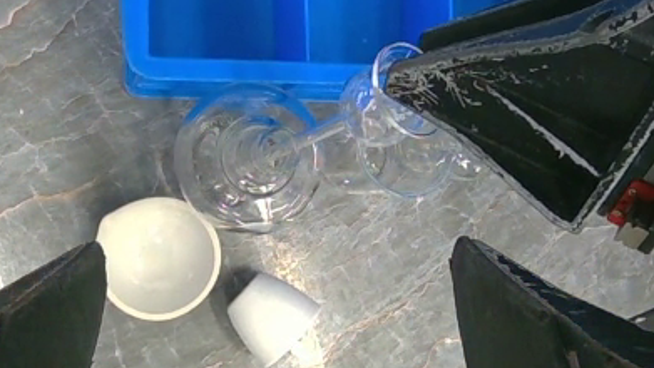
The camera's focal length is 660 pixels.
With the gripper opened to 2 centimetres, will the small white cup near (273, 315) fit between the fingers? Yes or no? no
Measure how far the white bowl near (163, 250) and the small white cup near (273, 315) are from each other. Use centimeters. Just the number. 6.8
